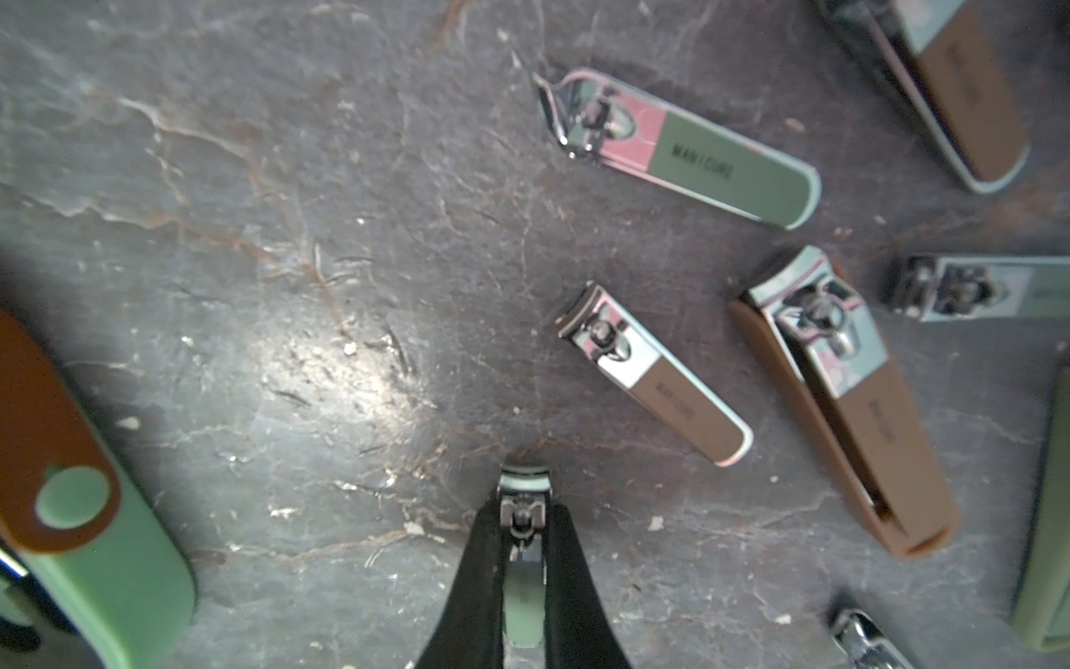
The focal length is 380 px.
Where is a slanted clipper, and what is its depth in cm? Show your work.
Pixel: (599, 326)
Endpoints: (638, 401), (675, 357)
Size in the image = √((675 − 638)² + (401 − 357)²) = 57 px
Real size ≈ 1.2 cm
Distance from the camera = focal length × real size ÷ size in the image = 380 × 1.2 ÷ 57 = 8.0 cm
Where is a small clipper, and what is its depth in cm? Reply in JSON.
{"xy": [607, 121], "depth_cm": 6.7}
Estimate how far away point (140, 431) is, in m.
0.091
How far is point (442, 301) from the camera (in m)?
0.086
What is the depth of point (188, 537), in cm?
10.0
